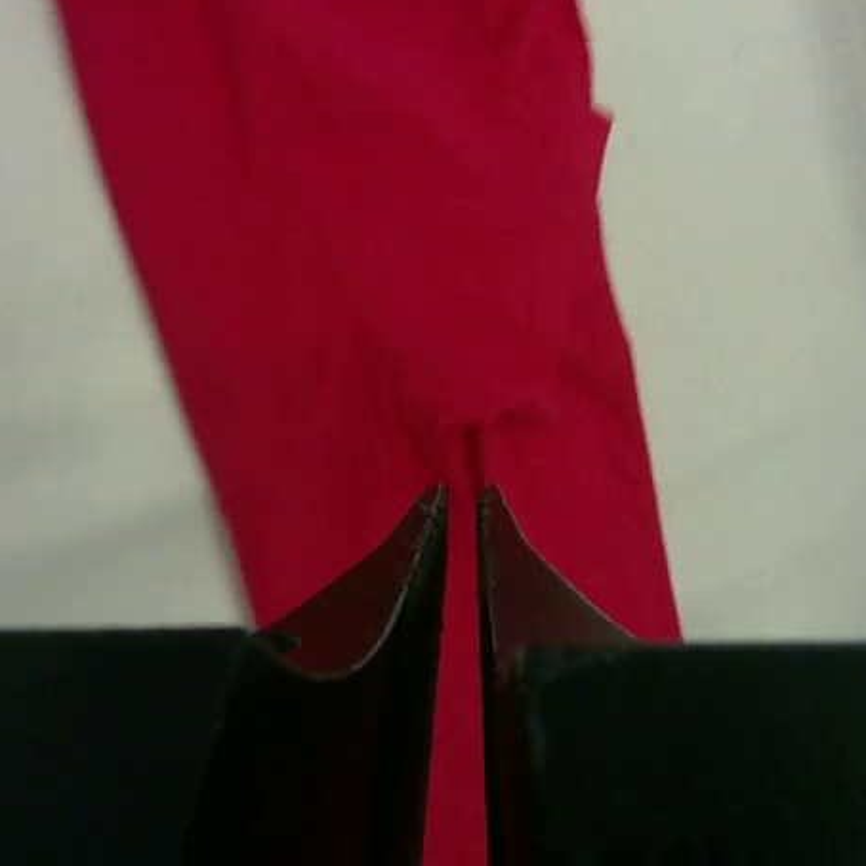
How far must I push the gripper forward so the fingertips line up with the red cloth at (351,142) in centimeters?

21

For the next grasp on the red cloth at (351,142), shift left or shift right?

left

